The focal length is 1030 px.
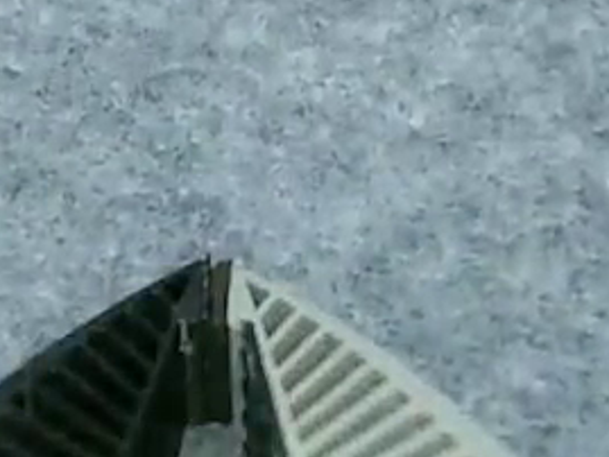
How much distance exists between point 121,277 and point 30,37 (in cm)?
3.1

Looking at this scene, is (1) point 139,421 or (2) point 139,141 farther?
(2) point 139,141

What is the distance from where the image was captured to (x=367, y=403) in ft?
0.331

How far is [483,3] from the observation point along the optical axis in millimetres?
118

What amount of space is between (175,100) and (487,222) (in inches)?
1.56

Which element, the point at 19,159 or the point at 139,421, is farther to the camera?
the point at 19,159

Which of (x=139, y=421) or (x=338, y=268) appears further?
(x=338, y=268)

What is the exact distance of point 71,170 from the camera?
0.122m

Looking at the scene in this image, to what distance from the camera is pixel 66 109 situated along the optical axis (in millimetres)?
121

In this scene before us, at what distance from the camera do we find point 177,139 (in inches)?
4.79

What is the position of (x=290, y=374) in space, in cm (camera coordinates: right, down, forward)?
(-0.1, 1.4, 10.4)

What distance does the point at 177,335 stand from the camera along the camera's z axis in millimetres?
112

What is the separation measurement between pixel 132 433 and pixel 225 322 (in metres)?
0.020

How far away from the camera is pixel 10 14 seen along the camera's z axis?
119 millimetres

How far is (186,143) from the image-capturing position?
122mm

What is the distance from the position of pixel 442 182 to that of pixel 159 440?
4.4 cm

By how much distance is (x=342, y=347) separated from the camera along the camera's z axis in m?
0.108

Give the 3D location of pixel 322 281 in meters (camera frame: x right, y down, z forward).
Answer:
(0.002, 0.006, 0.124)

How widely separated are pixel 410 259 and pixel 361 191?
0.010 m

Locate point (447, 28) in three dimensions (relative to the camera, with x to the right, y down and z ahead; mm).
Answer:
(17, -23, 119)
